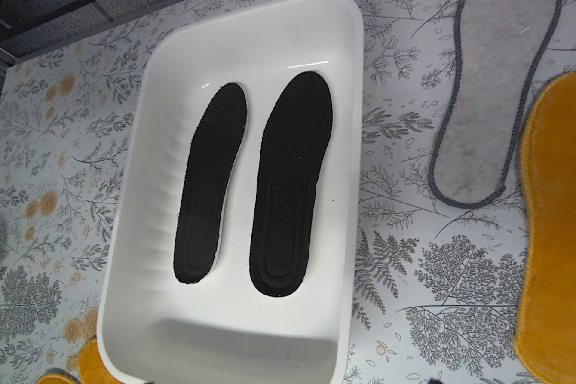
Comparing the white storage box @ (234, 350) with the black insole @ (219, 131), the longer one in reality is the white storage box.
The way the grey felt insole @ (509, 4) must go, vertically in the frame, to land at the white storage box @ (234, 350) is down.
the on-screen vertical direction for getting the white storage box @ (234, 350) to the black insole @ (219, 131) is up
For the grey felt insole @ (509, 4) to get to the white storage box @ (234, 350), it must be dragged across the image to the left.
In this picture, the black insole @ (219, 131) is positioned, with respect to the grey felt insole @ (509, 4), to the left.
